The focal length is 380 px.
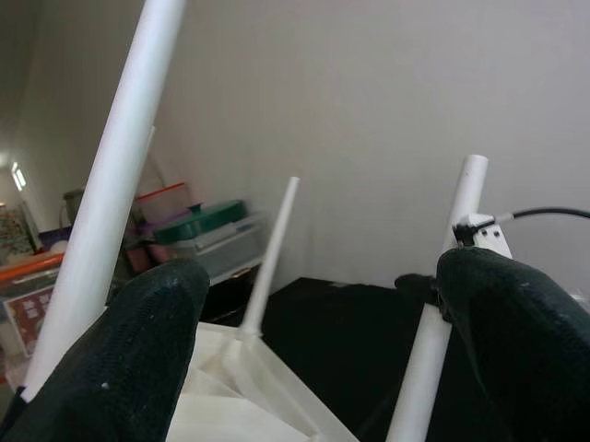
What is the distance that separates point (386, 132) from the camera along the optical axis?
2.807 ft

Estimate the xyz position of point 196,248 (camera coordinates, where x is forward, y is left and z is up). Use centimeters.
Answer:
(108.2, 30.1, -8.3)

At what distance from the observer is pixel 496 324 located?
7.3cm

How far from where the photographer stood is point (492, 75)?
700 mm

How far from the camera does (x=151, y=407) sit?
65mm

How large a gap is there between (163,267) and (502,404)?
0.249 feet

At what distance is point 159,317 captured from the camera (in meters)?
0.07

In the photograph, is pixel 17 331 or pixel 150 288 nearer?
pixel 150 288

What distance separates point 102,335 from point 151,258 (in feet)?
4.45

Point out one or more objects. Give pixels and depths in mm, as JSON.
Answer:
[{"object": "wall", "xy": [370, 119], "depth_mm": 875}]

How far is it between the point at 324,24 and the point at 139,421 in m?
0.97

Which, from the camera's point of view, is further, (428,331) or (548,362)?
(428,331)

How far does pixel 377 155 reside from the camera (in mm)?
884

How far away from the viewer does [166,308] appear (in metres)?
0.07

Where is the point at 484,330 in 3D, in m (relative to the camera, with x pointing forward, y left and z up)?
(0.077, -0.037, -0.023)

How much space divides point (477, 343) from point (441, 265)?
0.03m

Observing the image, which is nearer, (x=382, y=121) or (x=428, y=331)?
(x=428, y=331)

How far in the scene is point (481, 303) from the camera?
78 mm
